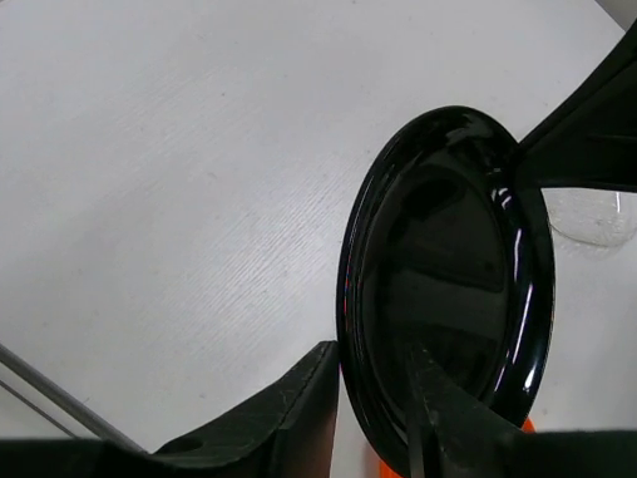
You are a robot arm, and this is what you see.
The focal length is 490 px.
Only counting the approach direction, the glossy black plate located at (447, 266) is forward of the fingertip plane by 2.1 in.
